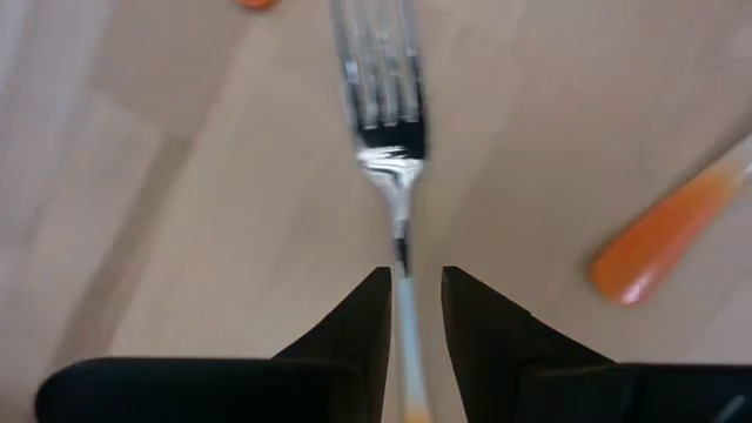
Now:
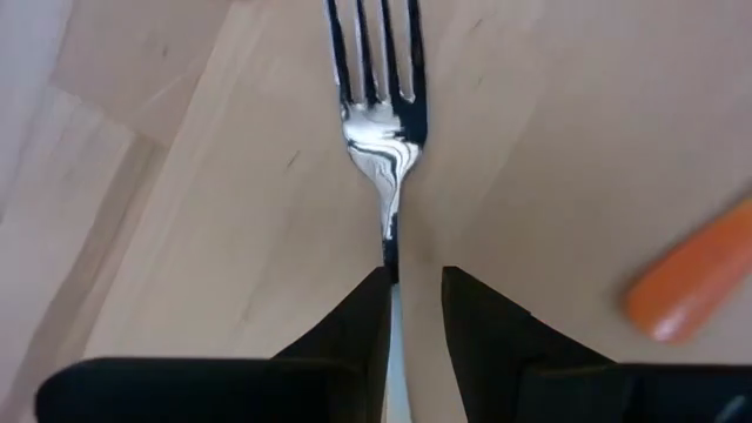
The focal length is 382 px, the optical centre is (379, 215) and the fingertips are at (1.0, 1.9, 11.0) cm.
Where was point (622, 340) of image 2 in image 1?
[590, 307]
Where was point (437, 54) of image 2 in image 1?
[431, 59]
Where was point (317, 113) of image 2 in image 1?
[325, 117]
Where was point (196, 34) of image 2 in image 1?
[219, 45]
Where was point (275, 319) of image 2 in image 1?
[288, 301]
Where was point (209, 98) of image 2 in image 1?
[230, 102]
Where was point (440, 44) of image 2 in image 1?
[433, 50]
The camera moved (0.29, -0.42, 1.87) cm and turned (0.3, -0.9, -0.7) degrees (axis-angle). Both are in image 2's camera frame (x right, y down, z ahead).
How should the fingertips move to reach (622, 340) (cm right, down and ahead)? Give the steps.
Match in image 1: (590, 307)
Lens distortion: small
Without the rotation = (590, 307) rotated by (-0.3, 0.9, 0.7) degrees = (597, 313)
Parallax in y = 313 - 340 = -27 px
Pixels from centre = 313 - 215 = 98 px
Depth = (focal length * move down - pixels from centre * move ahead) / parallax = (382 * (-0.42) - 98 * 1.87) / (-27) = (-160.44 - 183.26) / (-27) = -343.7 / (-27) = 12.7 cm
Right of the camera = (x - centre x) * depth / focal length = (622 - 379) * 12.7 / 382 = 8.1 cm
Down from the camera = (y - centre y) * depth / focal length = (340 - 215) * 12.7 / 382 = 4.2 cm
From the fingertips = (right, down, depth) - fingertips = (8.1, 4.2, 12.7) - (1.0, 1.9, 11.0) = (7.1, 2.3, 1.7) cm
Would the fingertips close on that exact spot? no
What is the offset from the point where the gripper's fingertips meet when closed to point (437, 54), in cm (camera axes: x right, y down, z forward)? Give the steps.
Match in image 1: (431, 59)
Lens distortion: small
Without the rotation = (431, 59) rotated by (-0.3, 0.9, 0.7) degrees = (439, 62)
Parallax in y = 62 - 54 = 8 px, too small to triangulate
Estimated depth: about 11.4 cm
Right of the camera = (x - centre x) * depth / focal length = (437 - 379) * 11.4 / 382 = 1.7 cm
Down from the camera = (y - centre y) * depth / focal length = (54 - 215) * 11.4 / 382 = -4.8 cm
From the fingertips = (right, down, depth) - fingertips = (1.7, -4.8, 11.4) - (1.0, 1.9, 11.0) = (0.7, -6.7, 0.4) cm
Would the fingertips close on that exact spot? no
